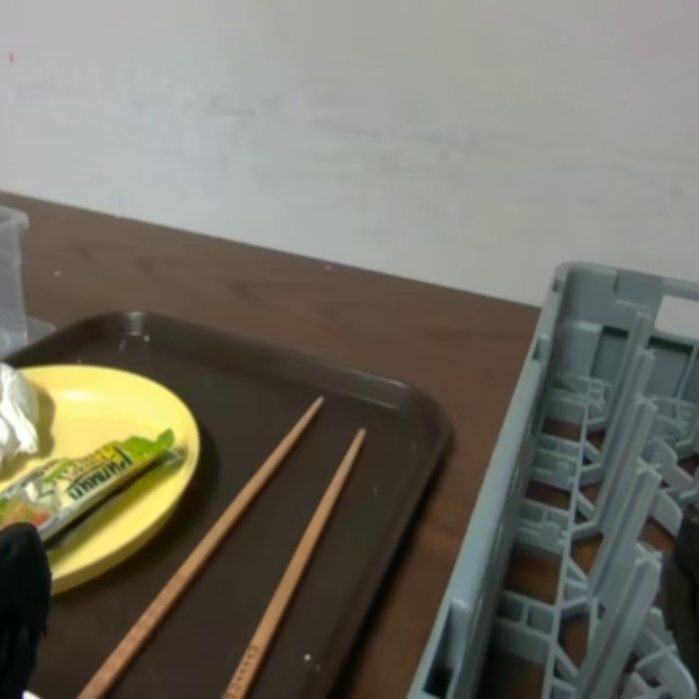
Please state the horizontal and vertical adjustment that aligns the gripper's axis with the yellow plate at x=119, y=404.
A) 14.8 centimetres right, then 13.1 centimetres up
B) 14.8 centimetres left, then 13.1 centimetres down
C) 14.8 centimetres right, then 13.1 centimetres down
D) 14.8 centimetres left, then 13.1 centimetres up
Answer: B) 14.8 centimetres left, then 13.1 centimetres down
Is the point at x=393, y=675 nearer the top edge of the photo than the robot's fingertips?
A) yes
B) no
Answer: B) no
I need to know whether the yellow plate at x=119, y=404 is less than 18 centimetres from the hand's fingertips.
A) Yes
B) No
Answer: B) No
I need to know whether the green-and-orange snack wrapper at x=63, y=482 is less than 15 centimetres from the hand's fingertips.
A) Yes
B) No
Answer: B) No
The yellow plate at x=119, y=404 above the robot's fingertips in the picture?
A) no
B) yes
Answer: B) yes
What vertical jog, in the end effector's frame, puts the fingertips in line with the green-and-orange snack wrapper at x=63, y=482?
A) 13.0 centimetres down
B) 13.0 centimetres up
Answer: A) 13.0 centimetres down
